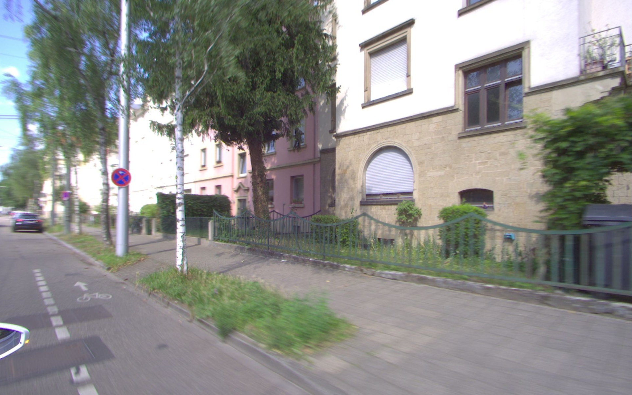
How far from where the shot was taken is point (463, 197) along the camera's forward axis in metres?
9.91

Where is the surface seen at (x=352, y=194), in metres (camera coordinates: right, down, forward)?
(1.45, -0.13, 12.89)

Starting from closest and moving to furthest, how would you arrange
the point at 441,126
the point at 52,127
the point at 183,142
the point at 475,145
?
the point at 183,142 < the point at 475,145 < the point at 441,126 < the point at 52,127

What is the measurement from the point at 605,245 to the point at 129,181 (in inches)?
470

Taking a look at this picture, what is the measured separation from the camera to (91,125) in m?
12.9

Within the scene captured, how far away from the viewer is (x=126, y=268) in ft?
29.4

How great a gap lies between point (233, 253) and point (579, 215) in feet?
30.1

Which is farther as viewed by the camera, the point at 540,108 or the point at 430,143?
the point at 430,143

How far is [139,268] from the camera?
8823mm

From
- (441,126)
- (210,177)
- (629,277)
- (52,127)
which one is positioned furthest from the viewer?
(210,177)

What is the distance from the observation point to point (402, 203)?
10.8 m

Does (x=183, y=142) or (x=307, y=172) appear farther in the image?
(x=307, y=172)

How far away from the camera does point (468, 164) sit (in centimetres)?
964

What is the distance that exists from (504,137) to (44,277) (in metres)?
12.2

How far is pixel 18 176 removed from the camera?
48.2m

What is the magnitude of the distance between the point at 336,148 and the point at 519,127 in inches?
265

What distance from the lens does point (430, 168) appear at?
10504 millimetres

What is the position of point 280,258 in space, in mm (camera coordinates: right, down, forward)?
(-1050, 1746, 9603)

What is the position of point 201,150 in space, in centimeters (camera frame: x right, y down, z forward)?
(-1003, -397, 2845)

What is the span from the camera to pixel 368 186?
12.6 m

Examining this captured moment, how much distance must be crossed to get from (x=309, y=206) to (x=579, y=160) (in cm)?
1342

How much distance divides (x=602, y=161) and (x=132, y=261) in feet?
37.2

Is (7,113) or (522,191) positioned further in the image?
(7,113)
